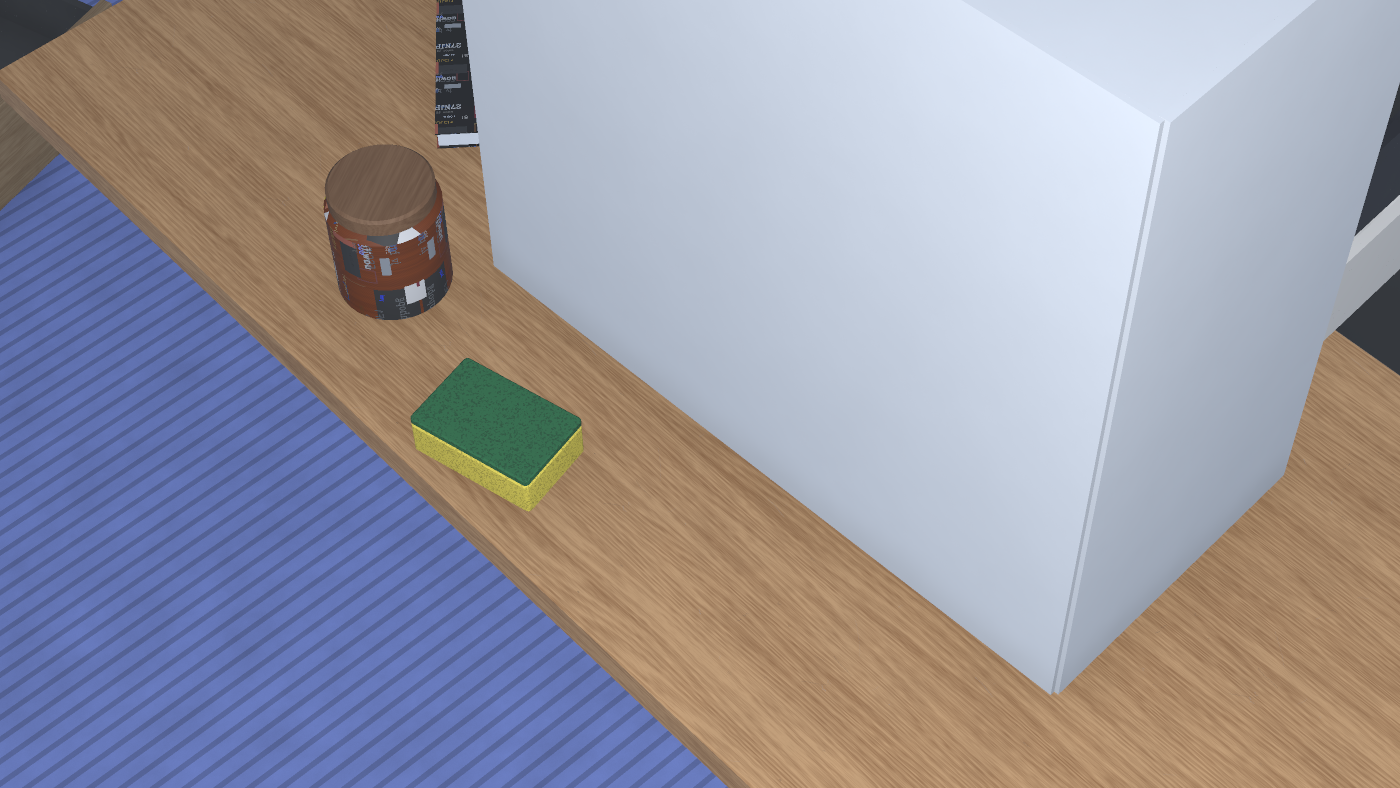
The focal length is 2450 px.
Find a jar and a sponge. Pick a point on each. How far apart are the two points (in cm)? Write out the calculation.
Jar: at (387, 232), depth ≈ 164.6 cm
Sponge: at (497, 434), depth ≈ 161.2 cm
Gap across the image ≈ 15.5 cm
Depth gap = 164.6 − 161.2 = 3.4 cm
Total distance = √(gap across the image² + depth gap²) = √(15.5² + 3.4²) = 15.9 cm
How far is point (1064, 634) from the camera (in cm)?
147.4
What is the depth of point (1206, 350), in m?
1.357
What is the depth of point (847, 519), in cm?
158.4
